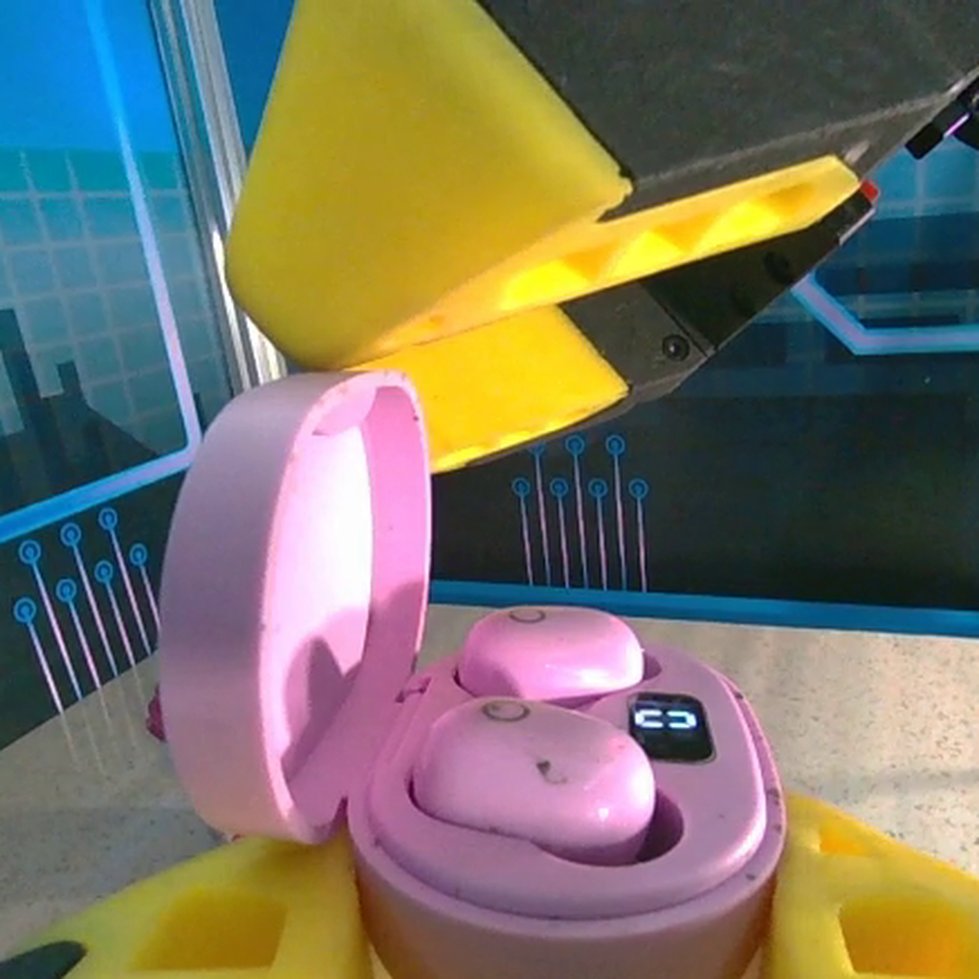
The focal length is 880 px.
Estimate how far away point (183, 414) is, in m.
0.778
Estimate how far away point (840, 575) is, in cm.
72.1
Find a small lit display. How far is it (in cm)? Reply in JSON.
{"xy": [668, 724], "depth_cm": 8.7}
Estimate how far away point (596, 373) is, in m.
0.172
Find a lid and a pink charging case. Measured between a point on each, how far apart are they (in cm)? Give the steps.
Lid: pixel (297, 609), depth ≈ 8.4 cm
Pink charging case: pixel (578, 901), depth ≈ 6.5 cm
Offset across the image ≈ 3.3 cm
Depth offset = 8.4 − 6.5 = 1.9 cm
Distance = √(offset across the image² + depth offset²) = √(3.3² + 1.9²) = 3.8 cm
